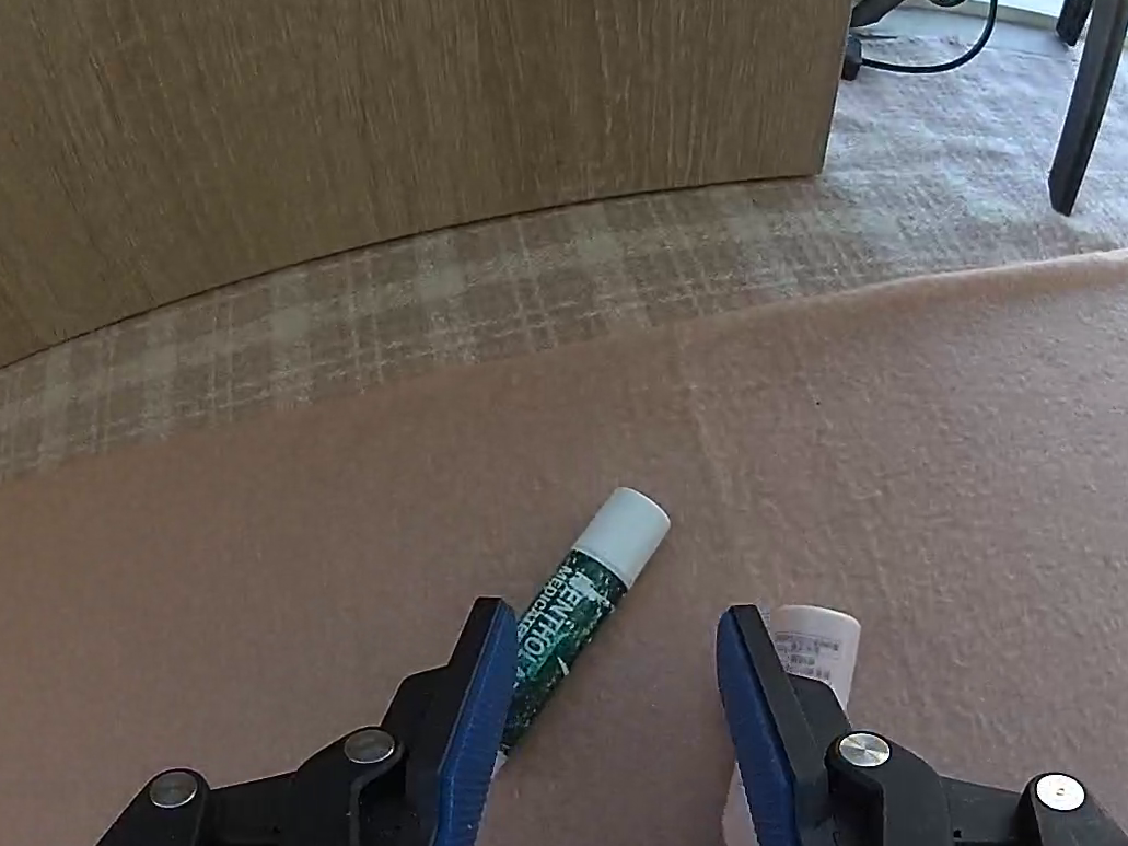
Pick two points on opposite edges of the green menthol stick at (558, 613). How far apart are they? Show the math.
True size: about 1.5 cm
Edge pixels: (535, 597), (591, 637)
Size in the image = sqrt((591 - 535)^2 + (637 - 597)^2) = 69 px
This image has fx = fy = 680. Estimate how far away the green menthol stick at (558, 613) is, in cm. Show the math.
Depth = focal length * true size / size in the image = 680 * 1.5 / 69 = 14.8 cm
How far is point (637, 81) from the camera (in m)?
0.173
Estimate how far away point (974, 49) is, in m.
0.247
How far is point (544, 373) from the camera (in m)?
0.175
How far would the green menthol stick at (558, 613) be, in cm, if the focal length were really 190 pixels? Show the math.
Depth = focal length * true size / size in the image = 190 * 1.5 / 69 = 4.1 cm
